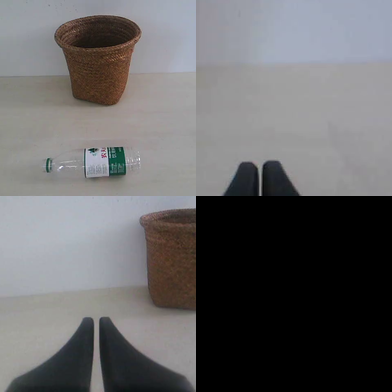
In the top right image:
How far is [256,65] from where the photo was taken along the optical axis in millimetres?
702

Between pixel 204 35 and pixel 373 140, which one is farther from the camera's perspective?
pixel 204 35

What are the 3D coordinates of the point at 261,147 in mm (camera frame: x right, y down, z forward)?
(-42, 64, 459)

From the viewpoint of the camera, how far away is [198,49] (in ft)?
2.206

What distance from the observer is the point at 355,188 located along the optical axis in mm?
401

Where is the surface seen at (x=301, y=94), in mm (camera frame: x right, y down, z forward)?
(13, -6, 598)

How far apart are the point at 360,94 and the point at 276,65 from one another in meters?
0.189

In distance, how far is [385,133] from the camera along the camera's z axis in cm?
50.0

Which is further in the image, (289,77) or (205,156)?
(289,77)

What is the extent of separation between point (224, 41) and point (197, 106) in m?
0.171

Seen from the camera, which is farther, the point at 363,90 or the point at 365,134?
the point at 363,90

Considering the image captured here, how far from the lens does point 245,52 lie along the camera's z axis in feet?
2.247

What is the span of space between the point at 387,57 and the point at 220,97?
1.142ft

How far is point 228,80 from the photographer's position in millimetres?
636

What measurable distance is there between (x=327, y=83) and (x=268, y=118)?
0.530ft

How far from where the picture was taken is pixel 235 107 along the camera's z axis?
0.552 meters

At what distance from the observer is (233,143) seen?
1.525 ft

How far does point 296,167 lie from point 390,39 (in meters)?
0.383

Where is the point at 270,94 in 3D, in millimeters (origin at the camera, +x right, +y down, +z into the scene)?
(-40, -6, 594)

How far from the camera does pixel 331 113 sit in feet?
1.788

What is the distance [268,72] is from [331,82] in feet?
0.397
